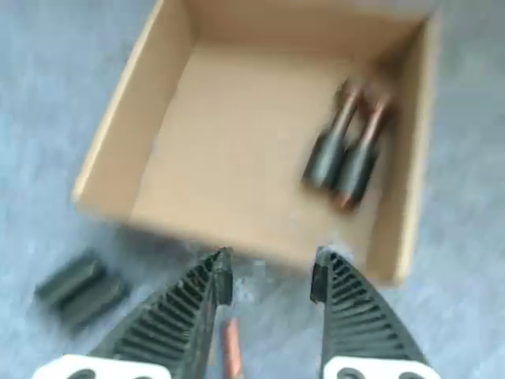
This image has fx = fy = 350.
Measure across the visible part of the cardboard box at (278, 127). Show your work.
Physical size ≈ 15.4 cm
Endpoints: (112, 98), (426, 153)
Size in the image = sqrt((426 - 112)^2 + (153 - 98)^2) = 319 px
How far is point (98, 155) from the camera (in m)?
0.174
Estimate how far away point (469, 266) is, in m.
0.194
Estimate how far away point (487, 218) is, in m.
0.201
